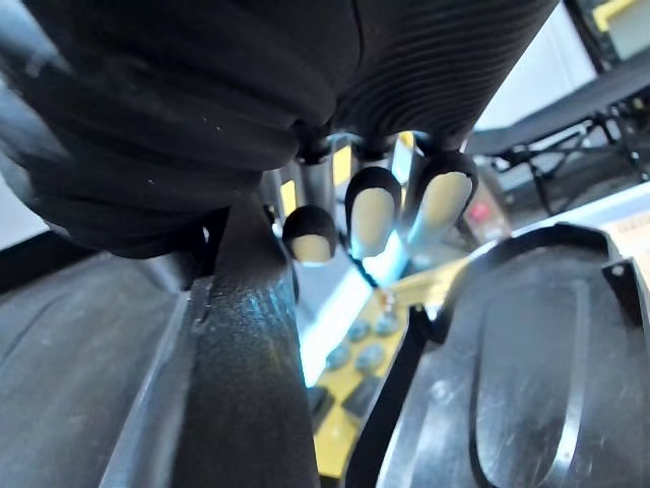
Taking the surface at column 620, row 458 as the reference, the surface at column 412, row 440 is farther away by 8.1 cm.
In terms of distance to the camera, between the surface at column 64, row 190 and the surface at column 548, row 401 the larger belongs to the surface at column 548, row 401.
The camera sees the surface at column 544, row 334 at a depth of 24.2 cm.
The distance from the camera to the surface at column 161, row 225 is 7.3 cm.
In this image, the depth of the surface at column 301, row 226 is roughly 10.5 cm.
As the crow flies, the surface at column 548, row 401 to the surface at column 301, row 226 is 21.1 cm.
